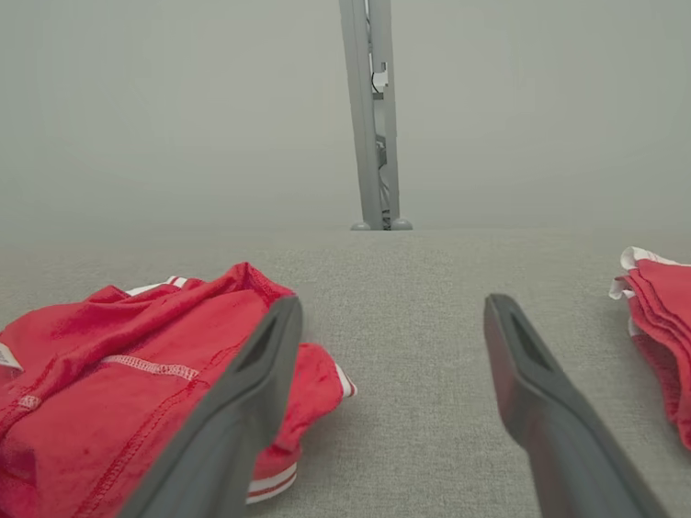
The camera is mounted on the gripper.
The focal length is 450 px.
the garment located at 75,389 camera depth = 9.3 in
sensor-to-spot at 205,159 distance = 32.1 in
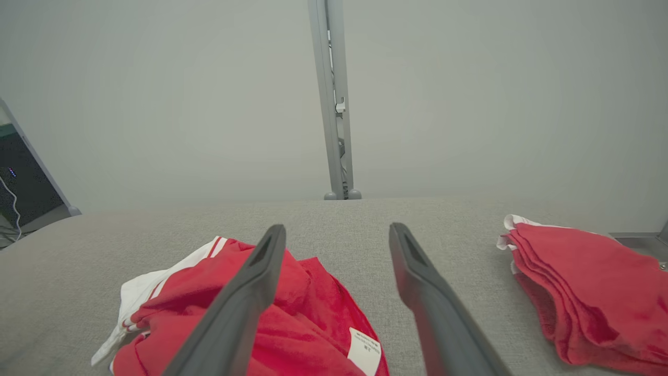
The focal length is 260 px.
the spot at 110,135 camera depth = 30.2 in
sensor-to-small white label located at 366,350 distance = 6.6 in
